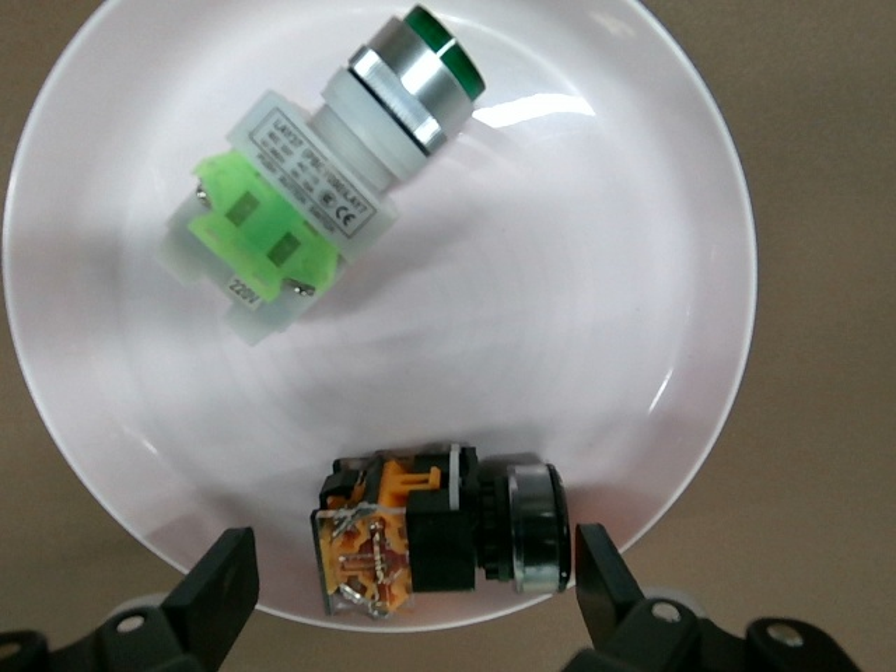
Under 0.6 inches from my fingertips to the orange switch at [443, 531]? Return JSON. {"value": false}
